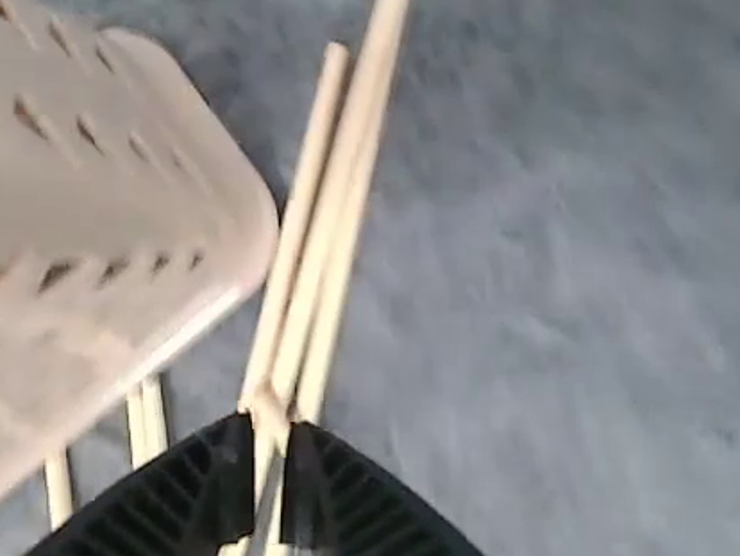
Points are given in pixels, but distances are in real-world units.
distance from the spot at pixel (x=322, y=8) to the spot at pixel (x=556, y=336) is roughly 9 centimetres
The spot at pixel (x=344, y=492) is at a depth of 11 centimetres.
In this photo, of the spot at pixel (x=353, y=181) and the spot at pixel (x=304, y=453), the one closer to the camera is the spot at pixel (x=304, y=453).
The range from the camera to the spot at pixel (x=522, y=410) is 19 centimetres.
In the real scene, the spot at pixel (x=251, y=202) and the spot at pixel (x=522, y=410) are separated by 8 centimetres, point to point.
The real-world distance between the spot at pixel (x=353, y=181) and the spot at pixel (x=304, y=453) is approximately 9 centimetres.
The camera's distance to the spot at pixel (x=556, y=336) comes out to 19 centimetres.
